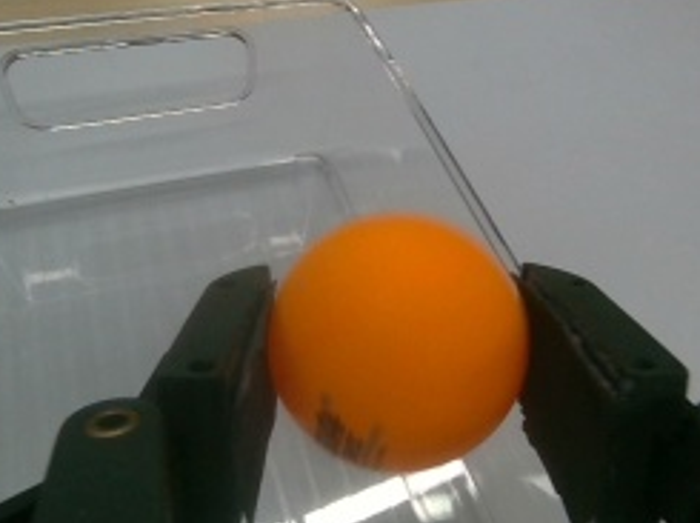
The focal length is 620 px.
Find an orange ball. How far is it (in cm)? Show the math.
Pixel: (398, 321)
Edge pixels: (308, 251), (490, 433)
Apparent span = √((490 − 308)² + (433 − 251)²) = 257 px
True span ≈ 3.5 cm
Distance from the camera = focal length × true span ÷ apparent span = 620 × 3.5 ÷ 257 = 8.4 cm
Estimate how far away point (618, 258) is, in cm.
26.5
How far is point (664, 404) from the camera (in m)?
0.070
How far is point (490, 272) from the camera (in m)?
0.085
